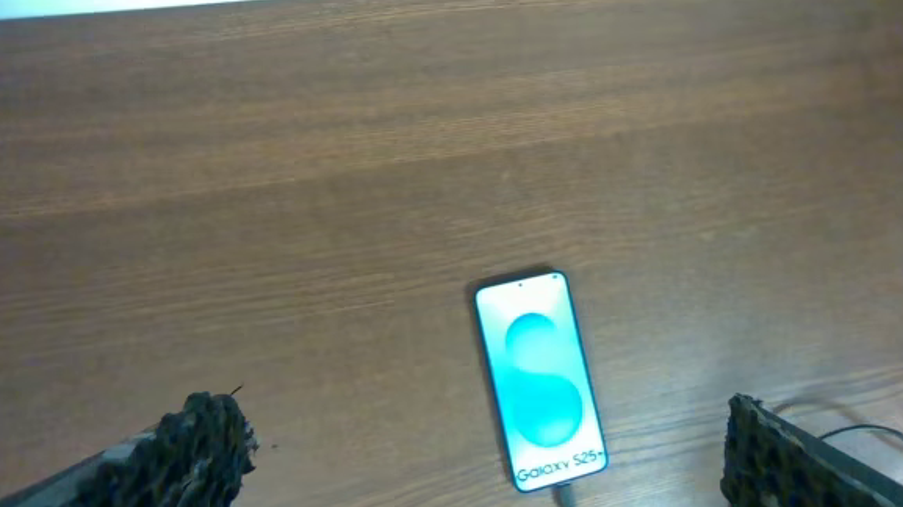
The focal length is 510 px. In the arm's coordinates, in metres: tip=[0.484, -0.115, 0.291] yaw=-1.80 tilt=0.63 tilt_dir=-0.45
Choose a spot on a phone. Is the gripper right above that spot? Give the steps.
Phone: at (542, 382)
Spot straight below the gripper: (430, 354)
Offset right in the image ≈ 0.086 m
Offset up in the image ≈ -0.021 m
Image right, in the arm's axes = (cos(yaw), sin(yaw)) = (cos(-1.80), sin(-1.80)) = (-0.227, -0.974)
Image up, in the arm's axes = (-sin(yaw), cos(yaw)) = (0.974, -0.227)
Move = offset right × image right + offset up × image up = 0.086 × (-0.227, -0.974) + (-0.021) × (0.974, -0.227) = (-0.040, -0.079) m
New position = tip + move = (0.484, -0.115) + (-0.040, -0.079) = (0.444, -0.194) m
Length of the move = √((-0.040)² + (-0.079)²) = 0.089 m
Lined up (within 0.02 m)? 0.089 ≥ 0.02, so no
